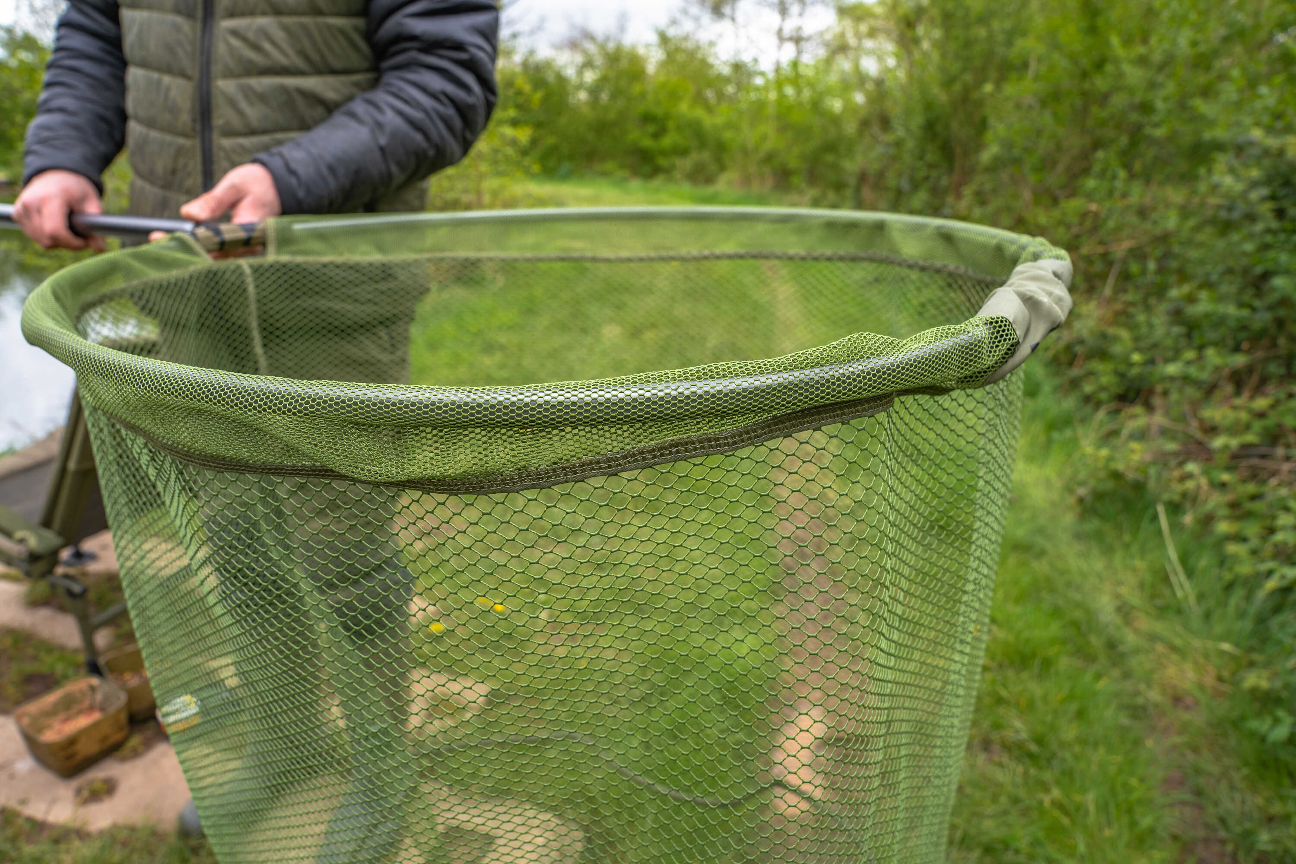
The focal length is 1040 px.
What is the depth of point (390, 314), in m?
1.57
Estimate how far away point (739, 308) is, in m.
1.83
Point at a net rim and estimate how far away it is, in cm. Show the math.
Pixel: (504, 401)
Opposite edges: (30, 338), (994, 338)
Span in pixels = 994 - 30 = 964 px
Physical span ≈ 72.4 cm
Distance from the camera = focal length × physical span / span in pixels = 1040 × 72.4 / 964 = 78.1 cm
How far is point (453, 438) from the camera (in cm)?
79.3
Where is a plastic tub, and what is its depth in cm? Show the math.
Pixel: (74, 724)
Opposite edges: (27, 745), (126, 701)
Span in pixels = √((126 - 27)² + (745 - 701)²) = 108 px
Physical span ≈ 19.0 cm
Distance from the camera = focal length × physical span / span in pixels = 1040 × 19.0 / 108 = 183.0 cm
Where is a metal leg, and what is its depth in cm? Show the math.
Pixel: (82, 618)
Opposite edges: (68, 576), (100, 676)
Span in pixels = √((100 - 68)² + (676 - 576)²) = 105 px
Physical span ≈ 19.4 cm
Distance from the camera = focal length × physical span / span in pixels = 1040 × 19.4 / 105 = 192.2 cm
